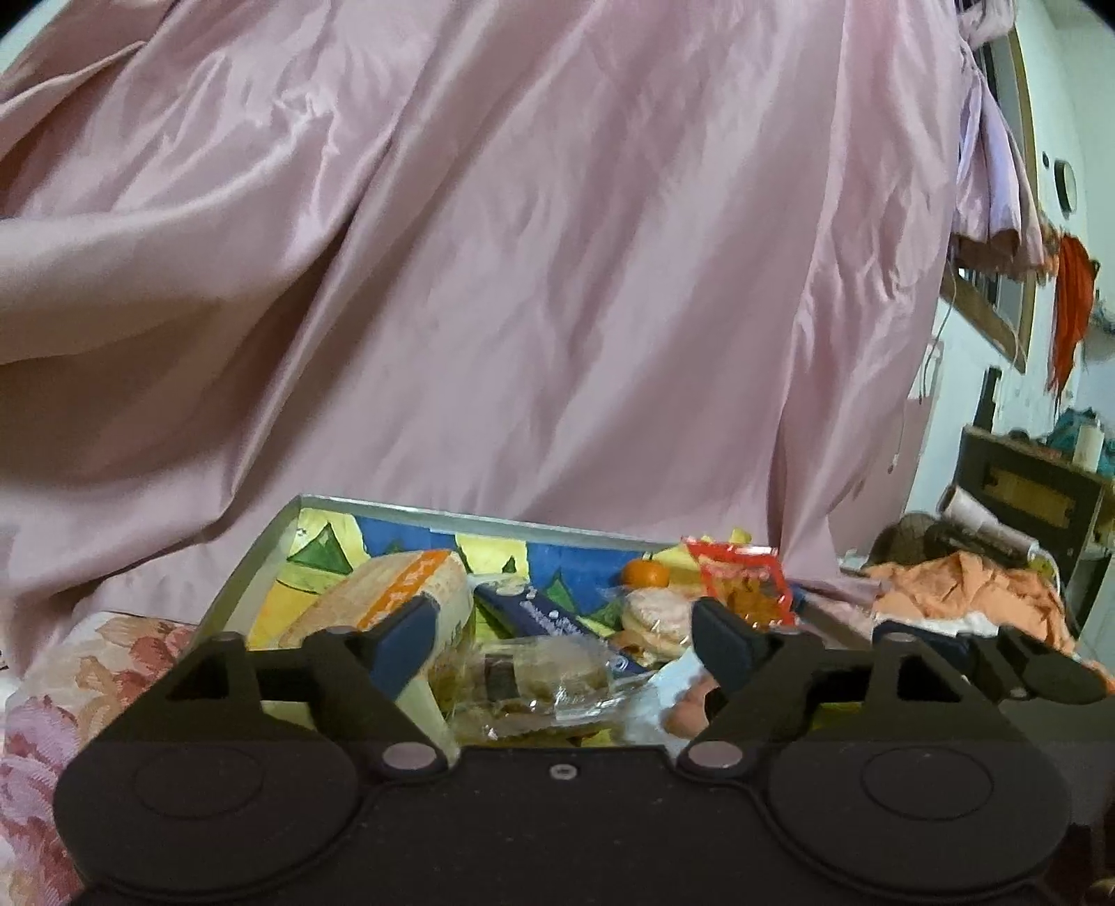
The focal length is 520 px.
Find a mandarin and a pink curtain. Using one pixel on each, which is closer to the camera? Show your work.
Mandarin: at (645, 573), depth ≈ 36.5 cm
Pink curtain: at (558, 244), depth ≈ 41.6 cm
Depths: 36.5 < 41.6
Answer: mandarin
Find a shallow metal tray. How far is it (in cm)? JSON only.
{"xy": [255, 558], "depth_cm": 23.3}
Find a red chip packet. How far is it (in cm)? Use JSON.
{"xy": [745, 582], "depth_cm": 33.9}
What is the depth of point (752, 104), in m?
0.37
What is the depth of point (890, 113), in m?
0.49
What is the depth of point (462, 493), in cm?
42.0
